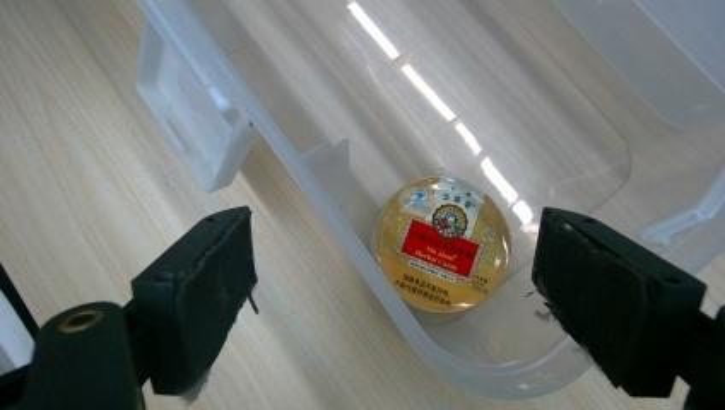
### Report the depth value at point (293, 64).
23.4 centimeters

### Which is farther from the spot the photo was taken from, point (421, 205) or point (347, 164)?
Point (347, 164)

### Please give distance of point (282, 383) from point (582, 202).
20.0 centimeters

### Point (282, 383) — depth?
19.7 centimeters

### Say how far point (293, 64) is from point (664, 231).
24.7 centimeters

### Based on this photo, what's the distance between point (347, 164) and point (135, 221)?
12.6 centimeters

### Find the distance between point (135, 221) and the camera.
21.2 centimeters

